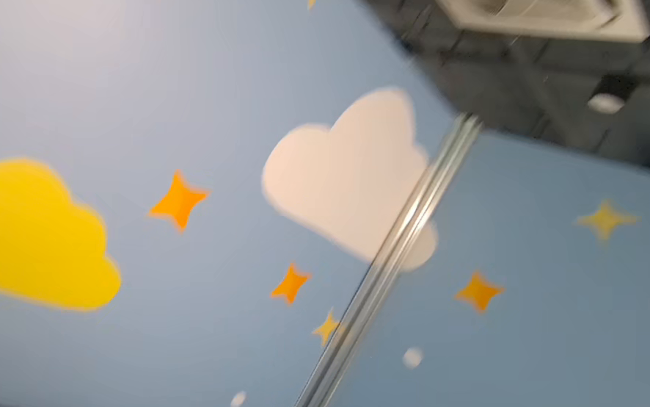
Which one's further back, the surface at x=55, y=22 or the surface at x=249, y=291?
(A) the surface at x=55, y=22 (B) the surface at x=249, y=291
B

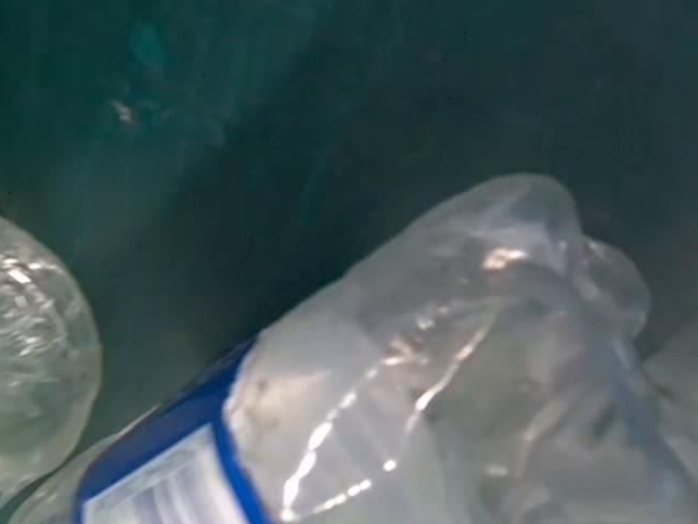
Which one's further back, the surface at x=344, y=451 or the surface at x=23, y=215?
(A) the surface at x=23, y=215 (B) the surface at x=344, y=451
A

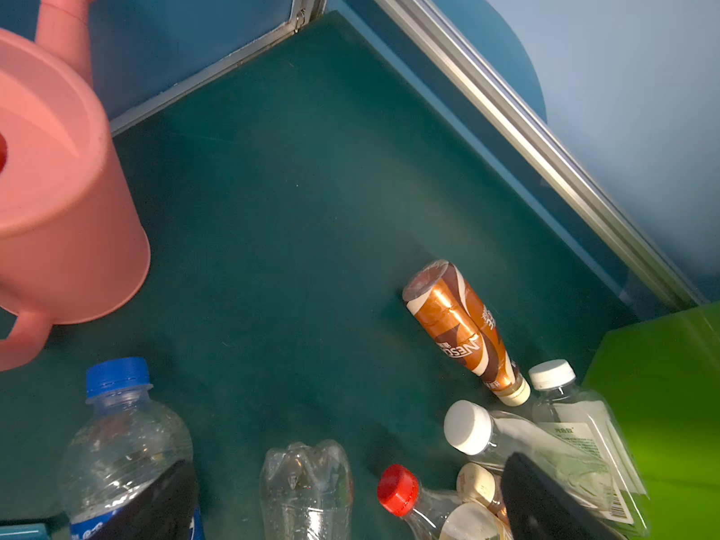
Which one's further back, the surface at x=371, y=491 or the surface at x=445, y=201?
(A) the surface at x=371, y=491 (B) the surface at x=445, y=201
B

